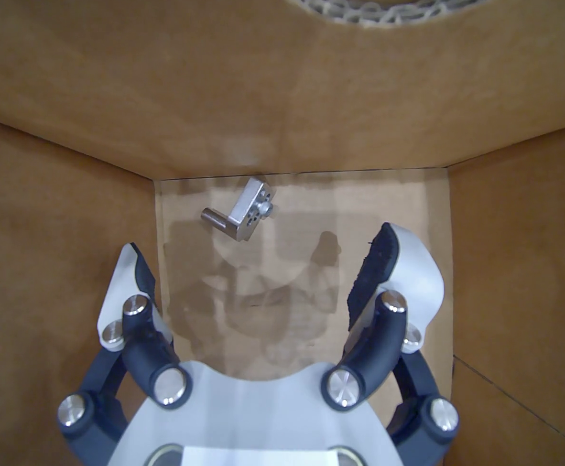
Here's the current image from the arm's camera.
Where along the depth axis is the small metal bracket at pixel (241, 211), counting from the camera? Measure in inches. 5.5 in
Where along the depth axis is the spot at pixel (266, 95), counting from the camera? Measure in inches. 2.5 in
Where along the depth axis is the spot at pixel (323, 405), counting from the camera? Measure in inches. 2.1 in
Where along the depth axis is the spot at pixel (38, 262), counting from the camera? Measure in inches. 2.8 in
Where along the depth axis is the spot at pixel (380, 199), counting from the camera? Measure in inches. 6.5 in
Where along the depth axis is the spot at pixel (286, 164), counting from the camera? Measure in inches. 5.4 in
